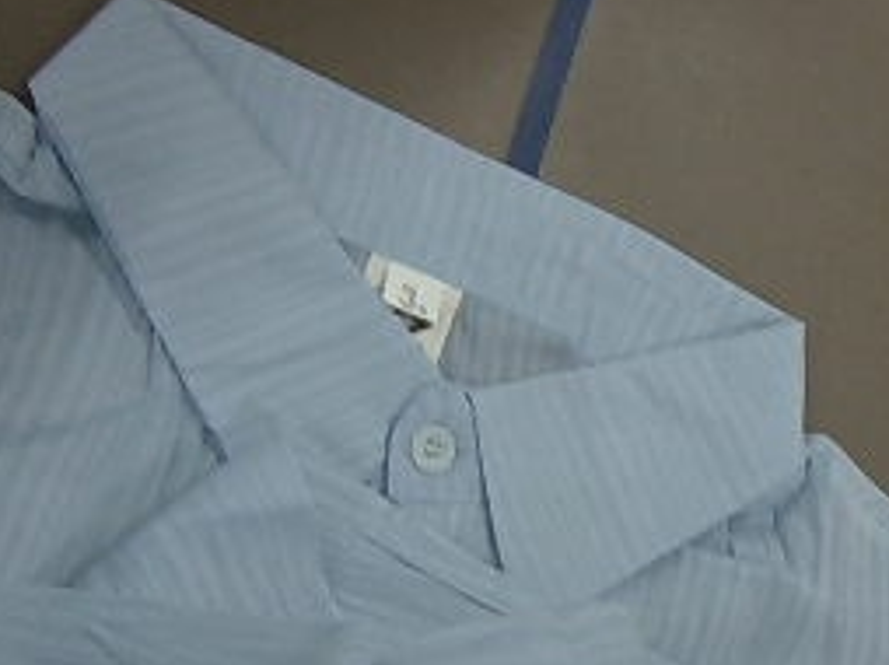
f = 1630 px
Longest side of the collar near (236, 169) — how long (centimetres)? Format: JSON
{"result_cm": 19.5}
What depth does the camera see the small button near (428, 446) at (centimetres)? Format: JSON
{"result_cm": 39.9}
